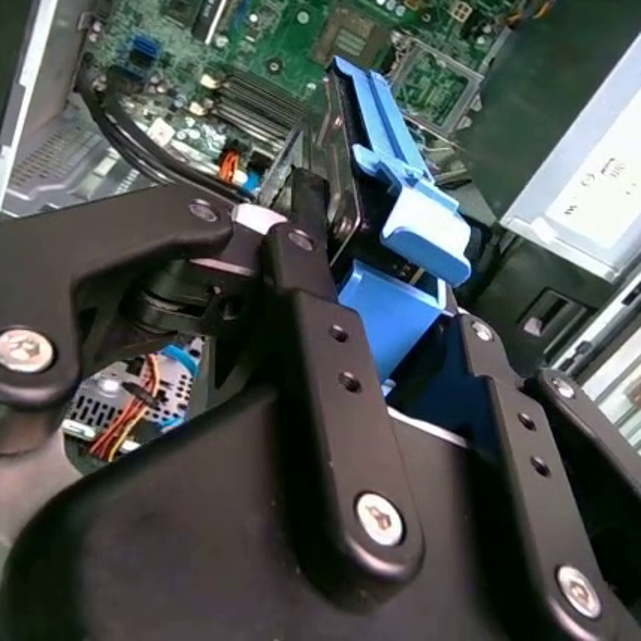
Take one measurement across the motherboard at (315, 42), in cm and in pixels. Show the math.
Real size ~ 27.5 cm
Endpoints: (88, 42), (499, 42)
Size in pixels = 499 - 88 = 411 px
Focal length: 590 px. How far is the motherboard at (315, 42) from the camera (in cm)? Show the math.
Depth = focal length * real size / size in pixels = 590 * 27.5 / 411 = 39.5 cm
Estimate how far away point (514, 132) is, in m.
0.332
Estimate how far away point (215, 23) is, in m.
0.325
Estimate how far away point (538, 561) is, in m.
0.069
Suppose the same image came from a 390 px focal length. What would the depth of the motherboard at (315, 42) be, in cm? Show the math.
Depth = focal length * real size / size in pixels = 390 * 27.5 / 411 = 26.1 cm
